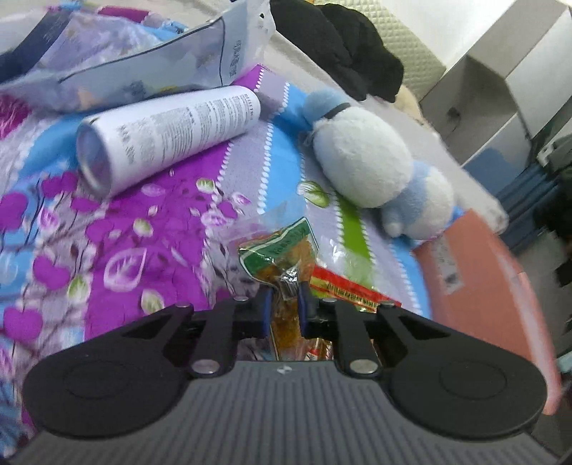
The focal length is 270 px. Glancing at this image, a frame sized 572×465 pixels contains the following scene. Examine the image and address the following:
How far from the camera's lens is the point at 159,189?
0.620 feet

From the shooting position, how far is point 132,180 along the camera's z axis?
15.8 cm

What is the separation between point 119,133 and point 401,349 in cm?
17.7

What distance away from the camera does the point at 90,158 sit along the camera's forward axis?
0.457 feet

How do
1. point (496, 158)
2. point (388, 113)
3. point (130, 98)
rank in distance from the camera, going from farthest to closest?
point (496, 158)
point (388, 113)
point (130, 98)

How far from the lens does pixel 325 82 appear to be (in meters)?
0.466

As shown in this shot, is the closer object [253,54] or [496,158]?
[253,54]

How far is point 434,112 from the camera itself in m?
1.813

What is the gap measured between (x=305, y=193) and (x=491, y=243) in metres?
0.242

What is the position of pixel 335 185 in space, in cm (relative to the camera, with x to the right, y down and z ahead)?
(6.0, -4.6, 31.8)

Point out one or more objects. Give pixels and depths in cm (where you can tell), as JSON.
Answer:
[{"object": "green snack pack", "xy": [286, 250], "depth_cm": 15.6}, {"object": "red band", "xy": [350, 290]}, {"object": "pale plastic bag", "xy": [143, 64], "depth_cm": 14.8}, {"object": "white spray can", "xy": [168, 132], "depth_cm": 17.1}, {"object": "patterned bedsheet", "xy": [143, 222], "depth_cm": 15.3}]

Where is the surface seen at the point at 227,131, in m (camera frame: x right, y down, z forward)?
(-0.056, -0.088, 0.242)

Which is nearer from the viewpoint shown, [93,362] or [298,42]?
[93,362]

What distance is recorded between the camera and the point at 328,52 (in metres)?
0.509

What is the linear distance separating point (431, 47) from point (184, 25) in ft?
6.426

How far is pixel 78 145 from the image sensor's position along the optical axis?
0.460 ft

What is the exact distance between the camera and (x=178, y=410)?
4.2 cm

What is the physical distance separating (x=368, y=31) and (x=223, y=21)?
69.7cm
